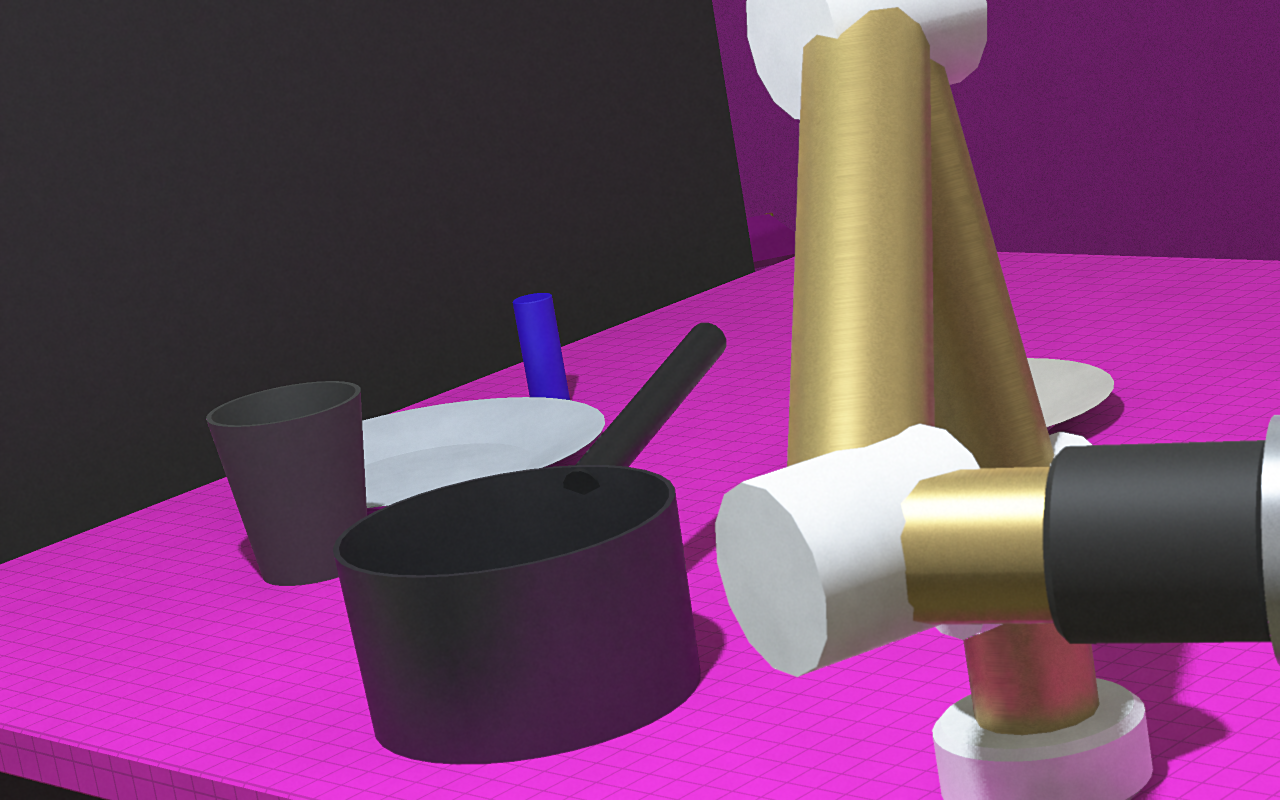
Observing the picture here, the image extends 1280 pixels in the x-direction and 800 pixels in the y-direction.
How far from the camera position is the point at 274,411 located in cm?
181.4

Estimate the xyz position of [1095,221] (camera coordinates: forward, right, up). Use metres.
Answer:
(5.154, 0.774, 0.303)

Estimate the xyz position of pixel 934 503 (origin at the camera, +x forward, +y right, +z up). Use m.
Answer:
(1.014, 0.098, -0.035)

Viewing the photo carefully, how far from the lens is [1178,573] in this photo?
0.976 m

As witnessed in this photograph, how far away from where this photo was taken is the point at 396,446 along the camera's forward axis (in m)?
2.016

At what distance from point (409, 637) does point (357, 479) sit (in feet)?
1.158

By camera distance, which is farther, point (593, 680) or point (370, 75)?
point (370, 75)

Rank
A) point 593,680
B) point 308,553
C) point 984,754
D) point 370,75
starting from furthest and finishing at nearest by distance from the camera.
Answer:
point 370,75 > point 308,553 > point 593,680 > point 984,754

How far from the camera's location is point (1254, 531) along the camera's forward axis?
968mm

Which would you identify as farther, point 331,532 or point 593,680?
point 331,532

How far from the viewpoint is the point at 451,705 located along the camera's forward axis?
1428 mm

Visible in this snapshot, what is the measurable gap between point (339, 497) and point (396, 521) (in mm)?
220

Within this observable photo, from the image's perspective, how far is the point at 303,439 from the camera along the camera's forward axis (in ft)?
5.692

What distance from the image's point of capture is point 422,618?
141.9 cm

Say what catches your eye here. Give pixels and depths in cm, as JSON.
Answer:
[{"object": "cup", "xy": [294, 474], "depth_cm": 174.1}, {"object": "pot", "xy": [535, 622], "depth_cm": 141.1}]

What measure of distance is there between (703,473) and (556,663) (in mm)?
454

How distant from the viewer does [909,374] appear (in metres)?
1.077

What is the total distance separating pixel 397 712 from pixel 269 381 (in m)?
0.759
